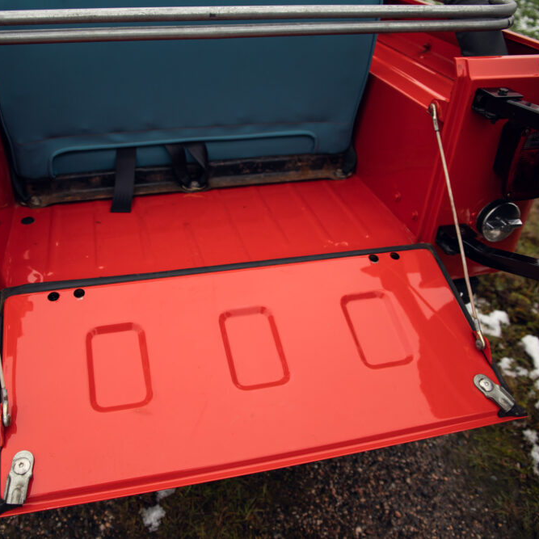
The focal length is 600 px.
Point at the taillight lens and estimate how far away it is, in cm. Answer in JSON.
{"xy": [527, 162], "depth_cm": 117.9}
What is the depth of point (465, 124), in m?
1.17
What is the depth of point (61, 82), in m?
1.25
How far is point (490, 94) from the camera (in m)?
1.11
